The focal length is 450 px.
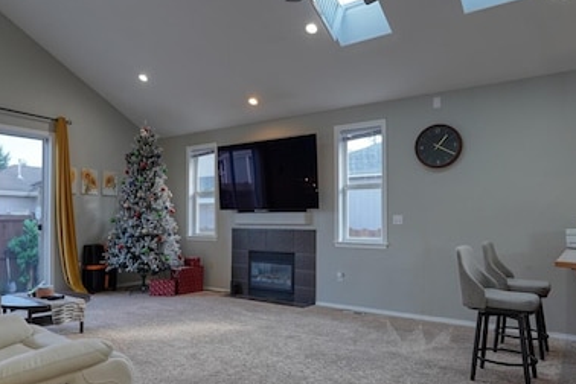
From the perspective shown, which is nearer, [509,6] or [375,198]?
[509,6]

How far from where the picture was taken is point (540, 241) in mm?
4837

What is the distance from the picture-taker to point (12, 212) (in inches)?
229

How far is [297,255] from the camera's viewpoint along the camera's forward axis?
20.7 ft

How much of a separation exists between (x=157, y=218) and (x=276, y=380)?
13.5ft

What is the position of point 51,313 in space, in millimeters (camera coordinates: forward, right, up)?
(4078, -2304, -1177)

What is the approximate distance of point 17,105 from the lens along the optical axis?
19.2 feet

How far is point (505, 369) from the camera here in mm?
3673

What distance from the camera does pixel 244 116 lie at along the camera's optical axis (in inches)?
264

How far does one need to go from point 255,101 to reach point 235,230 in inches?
78.4

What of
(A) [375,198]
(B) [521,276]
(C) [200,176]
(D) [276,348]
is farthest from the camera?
(C) [200,176]

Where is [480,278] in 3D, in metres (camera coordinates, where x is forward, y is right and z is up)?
(3.92, 1.55, -0.71)

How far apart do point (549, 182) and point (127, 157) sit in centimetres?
559

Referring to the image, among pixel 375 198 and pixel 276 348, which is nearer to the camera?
pixel 276 348

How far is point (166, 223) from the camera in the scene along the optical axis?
680 cm

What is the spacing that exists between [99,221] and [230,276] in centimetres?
232

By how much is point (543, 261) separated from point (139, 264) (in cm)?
508

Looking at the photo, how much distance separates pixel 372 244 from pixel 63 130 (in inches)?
184

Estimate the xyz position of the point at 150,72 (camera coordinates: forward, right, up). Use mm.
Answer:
(6162, -1945, 1669)

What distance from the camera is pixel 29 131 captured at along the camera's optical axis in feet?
19.7

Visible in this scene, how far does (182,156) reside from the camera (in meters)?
7.58

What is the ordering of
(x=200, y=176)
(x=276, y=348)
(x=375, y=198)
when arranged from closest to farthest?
(x=276, y=348)
(x=375, y=198)
(x=200, y=176)

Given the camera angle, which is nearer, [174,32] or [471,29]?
[471,29]
